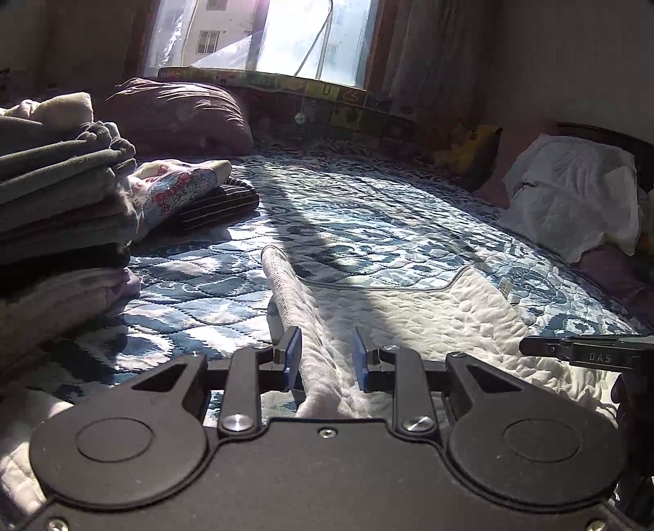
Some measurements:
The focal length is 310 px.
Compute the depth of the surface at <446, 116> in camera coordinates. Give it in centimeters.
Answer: 171.1
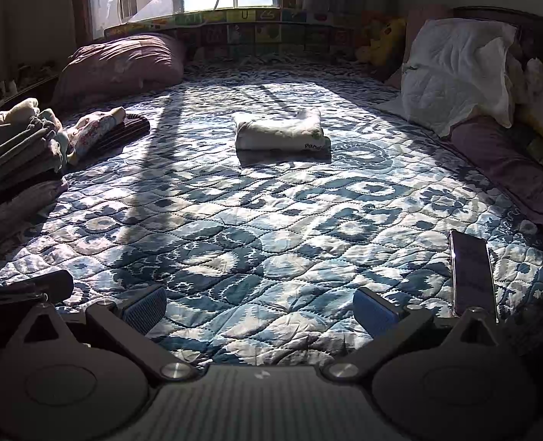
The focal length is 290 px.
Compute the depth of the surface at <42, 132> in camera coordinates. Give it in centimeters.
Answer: 43.8
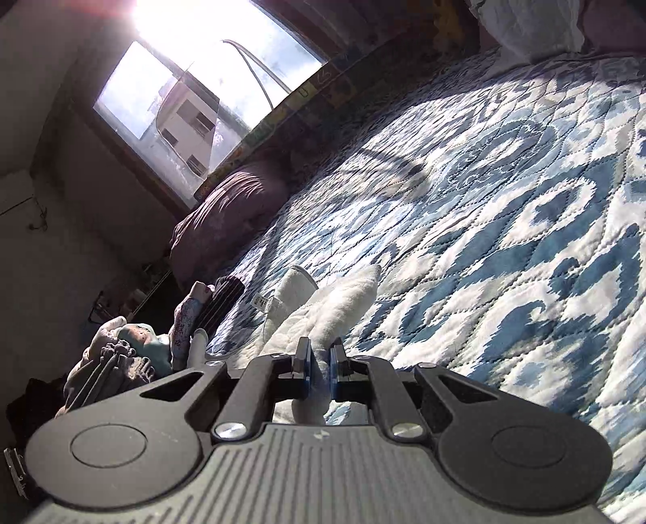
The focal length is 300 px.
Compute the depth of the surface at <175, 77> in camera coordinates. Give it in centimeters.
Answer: 150.7
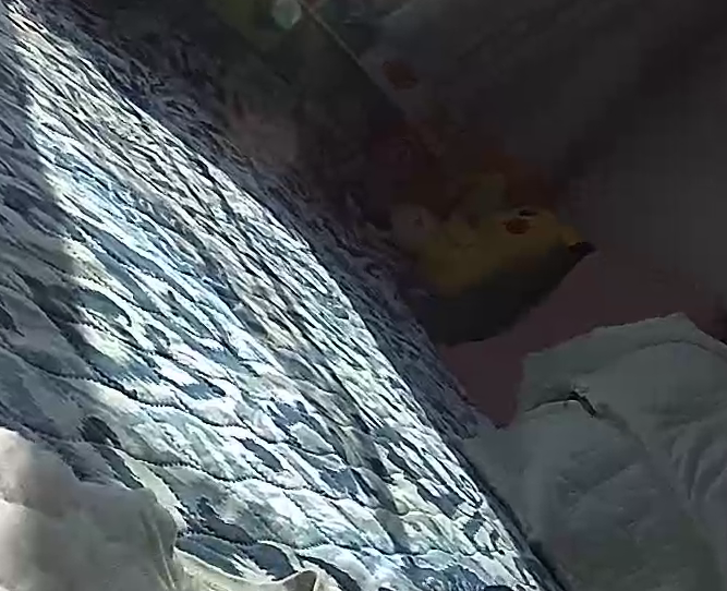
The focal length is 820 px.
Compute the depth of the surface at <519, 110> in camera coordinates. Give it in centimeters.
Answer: 204.3
